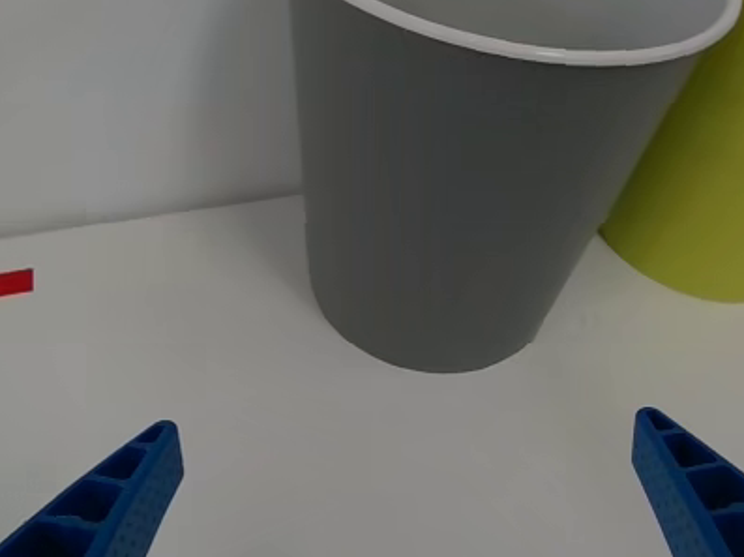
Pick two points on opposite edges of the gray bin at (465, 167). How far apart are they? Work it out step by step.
Real size ≈ 18.0 cm
Edge pixels: (298, 125), (682, 85)
Size in pixels = √((682 − 298)² + (125 − 85)²) = 386 px
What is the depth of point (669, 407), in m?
0.433
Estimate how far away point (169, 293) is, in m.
0.438
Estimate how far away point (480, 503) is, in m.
0.372
